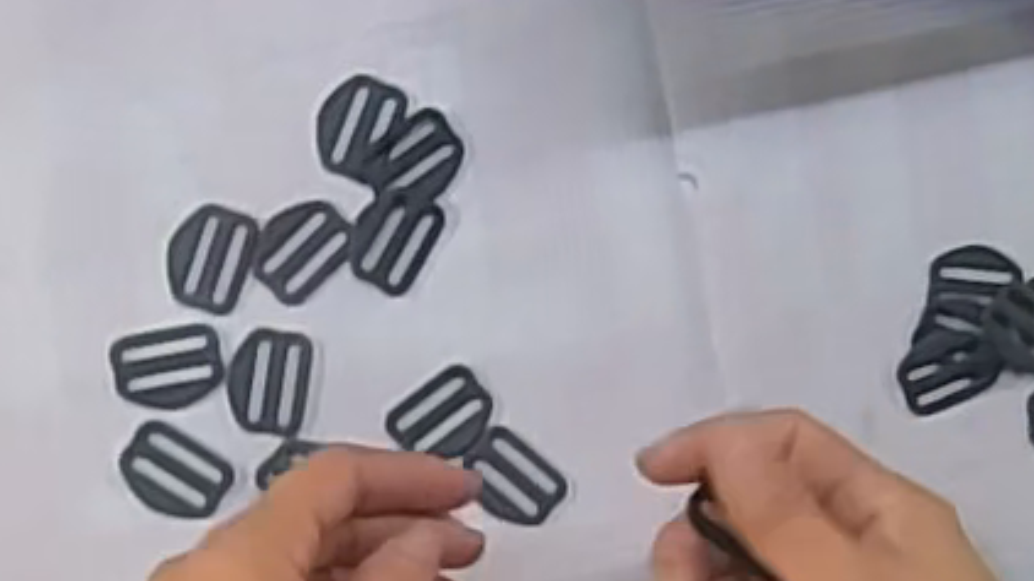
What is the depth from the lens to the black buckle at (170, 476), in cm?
44.2
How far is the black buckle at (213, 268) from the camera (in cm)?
44.7
